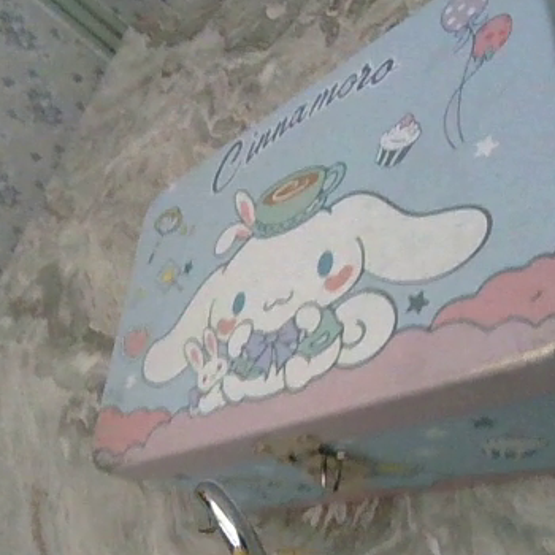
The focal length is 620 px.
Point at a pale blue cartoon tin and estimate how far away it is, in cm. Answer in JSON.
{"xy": [392, 290], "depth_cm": 15.0}
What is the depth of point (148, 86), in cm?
58.5
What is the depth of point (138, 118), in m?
0.57
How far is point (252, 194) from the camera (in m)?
0.22
